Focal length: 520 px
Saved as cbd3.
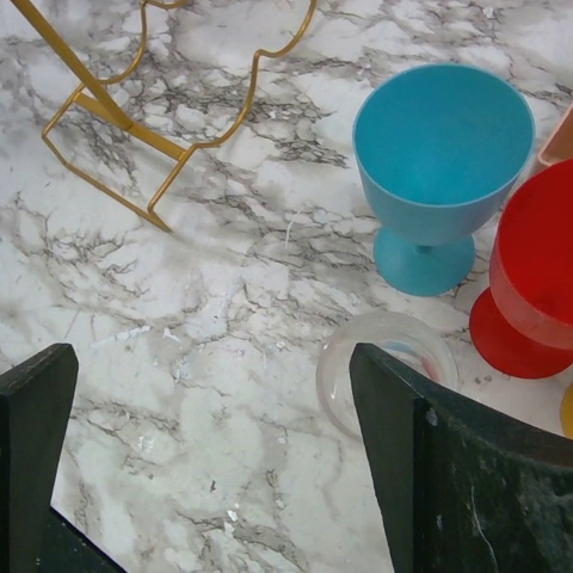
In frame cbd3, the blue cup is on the right.
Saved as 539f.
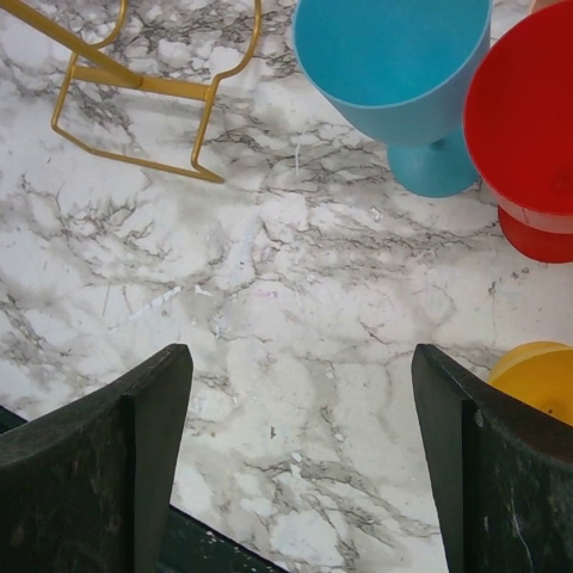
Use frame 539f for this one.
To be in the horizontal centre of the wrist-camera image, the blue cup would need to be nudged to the left.
